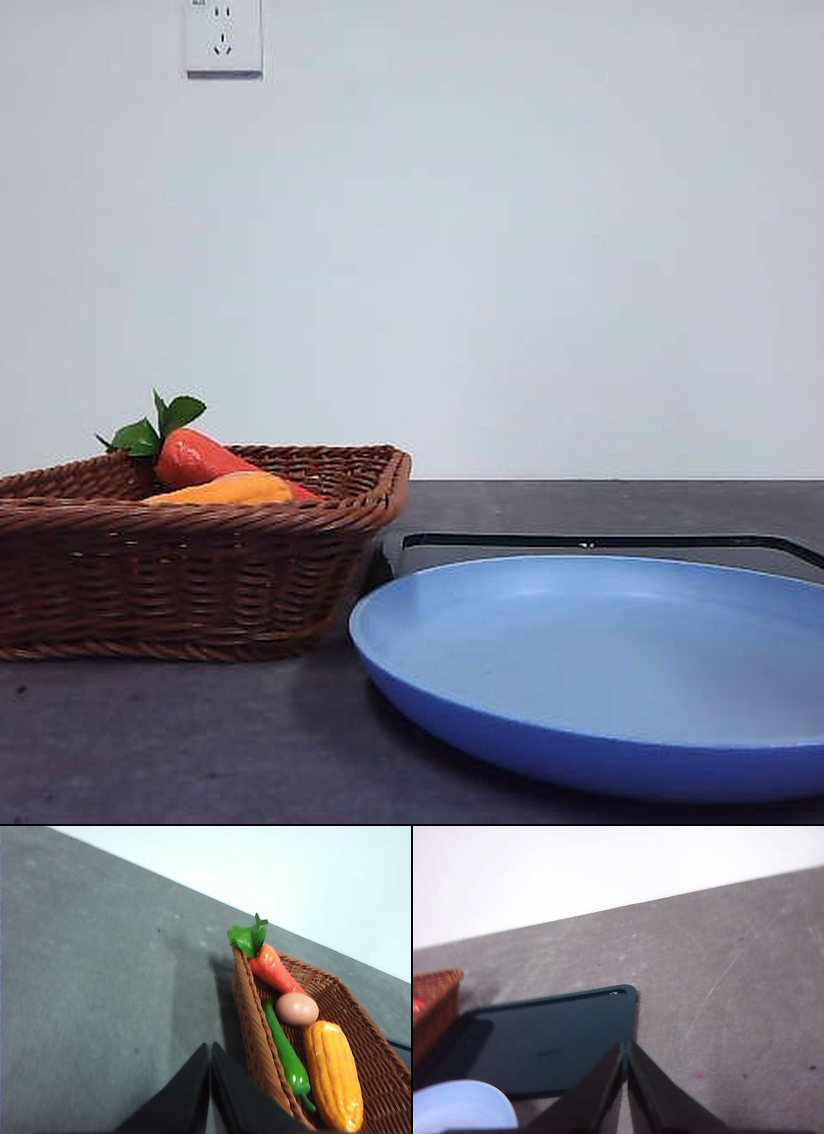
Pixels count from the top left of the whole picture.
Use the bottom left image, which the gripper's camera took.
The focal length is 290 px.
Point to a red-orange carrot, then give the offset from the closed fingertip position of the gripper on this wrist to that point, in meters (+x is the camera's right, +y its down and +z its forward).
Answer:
(275,968), offset (0.087, -0.046, 0.268)

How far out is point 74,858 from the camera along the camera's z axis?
1.801ft

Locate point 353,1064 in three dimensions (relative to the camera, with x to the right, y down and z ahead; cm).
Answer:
(14.4, 8.5, 29.5)

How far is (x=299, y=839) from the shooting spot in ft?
2.232

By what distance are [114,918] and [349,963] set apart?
2.181 ft

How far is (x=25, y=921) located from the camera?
34.0 cm

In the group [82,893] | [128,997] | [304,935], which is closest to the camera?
[128,997]

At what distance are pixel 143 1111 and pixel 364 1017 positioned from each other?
390 millimetres

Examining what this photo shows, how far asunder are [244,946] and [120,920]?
19.4 centimetres

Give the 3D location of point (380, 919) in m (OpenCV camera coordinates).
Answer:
(0.470, -0.169, 0.811)

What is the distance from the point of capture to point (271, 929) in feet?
2.481

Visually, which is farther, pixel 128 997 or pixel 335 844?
pixel 335 844

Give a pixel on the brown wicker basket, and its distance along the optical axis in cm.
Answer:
(256,1038), 25.6 cm

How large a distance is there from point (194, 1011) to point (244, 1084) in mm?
261

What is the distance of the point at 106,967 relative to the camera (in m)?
0.340

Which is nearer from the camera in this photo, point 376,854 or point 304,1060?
point 304,1060

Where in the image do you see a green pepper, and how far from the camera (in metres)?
[287,1052], 0.287 metres

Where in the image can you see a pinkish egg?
[297,1009]

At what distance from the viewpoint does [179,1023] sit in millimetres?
320

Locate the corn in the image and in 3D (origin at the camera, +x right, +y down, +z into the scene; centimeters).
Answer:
(332, 1073), at (11.5, 8.8, 27.6)

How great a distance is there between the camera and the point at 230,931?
0.388m

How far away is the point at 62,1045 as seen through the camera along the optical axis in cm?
23.8
